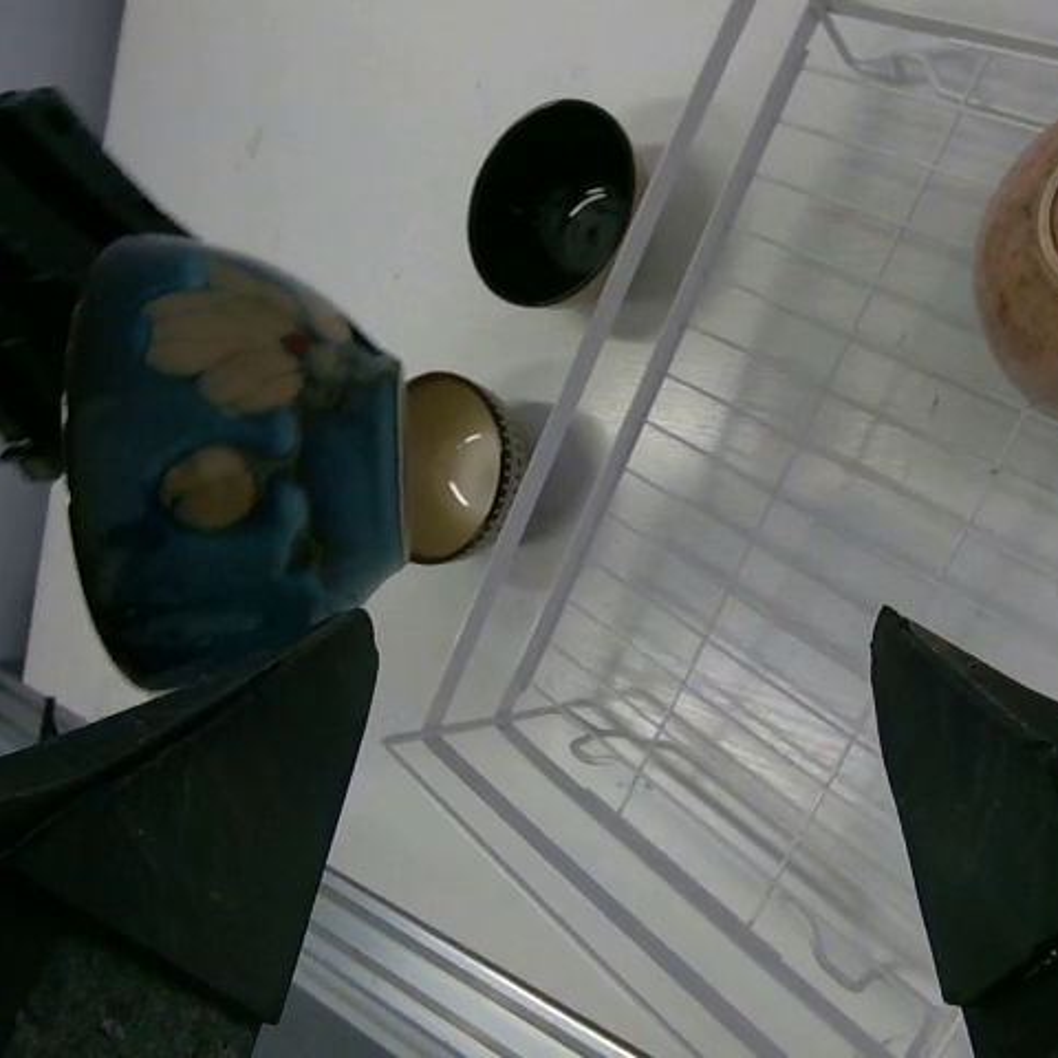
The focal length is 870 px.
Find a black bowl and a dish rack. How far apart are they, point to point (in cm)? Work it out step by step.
Black bowl: pixel (556, 186), depth: about 50.7 cm
Dish rack: pixel (644, 732), depth: about 48.6 cm
Gap across the image: about 31.9 cm
Depth gap = 50.7 - 48.6 = 2.1 cm
Total distance = sqrt(gap across the image^2 + depth gap^2) = sqrt(31.9^2 + 2.1^2) = 32.0 cm
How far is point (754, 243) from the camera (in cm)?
46.8
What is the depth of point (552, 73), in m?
0.548
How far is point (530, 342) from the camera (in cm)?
54.4
